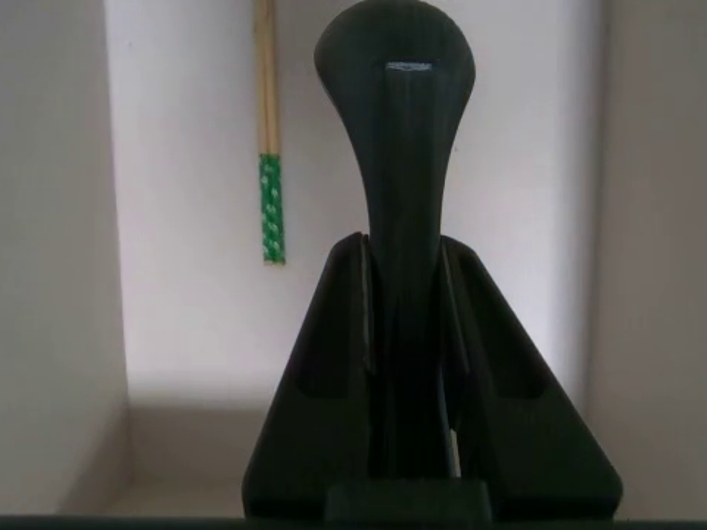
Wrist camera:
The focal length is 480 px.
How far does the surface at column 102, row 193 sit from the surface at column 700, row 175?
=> Approx. 33.0 cm.
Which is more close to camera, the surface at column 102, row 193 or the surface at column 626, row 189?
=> The surface at column 626, row 189.
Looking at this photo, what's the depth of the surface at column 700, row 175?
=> Approx. 20.2 cm.
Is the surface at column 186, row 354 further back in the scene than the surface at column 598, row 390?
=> Yes.
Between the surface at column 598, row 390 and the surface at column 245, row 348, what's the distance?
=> Approx. 23.3 cm.
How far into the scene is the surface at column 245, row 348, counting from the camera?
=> Approx. 33.5 cm.
